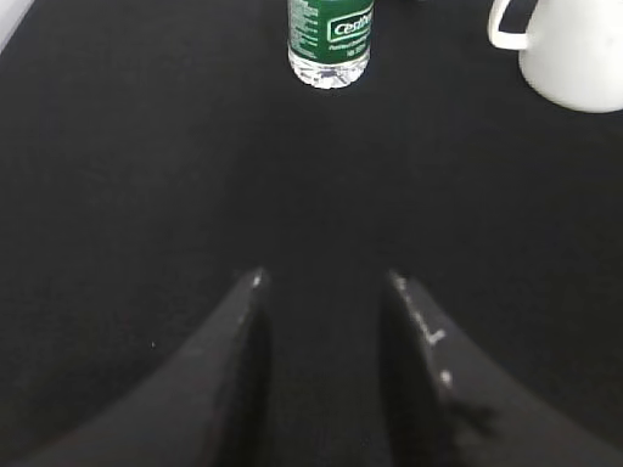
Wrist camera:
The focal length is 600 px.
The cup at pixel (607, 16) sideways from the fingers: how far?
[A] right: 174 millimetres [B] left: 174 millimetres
[A] right: 174 millimetres
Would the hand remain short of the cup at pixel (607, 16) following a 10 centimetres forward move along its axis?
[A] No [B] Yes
[B] Yes
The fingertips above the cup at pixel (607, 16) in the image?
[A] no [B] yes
[A] no
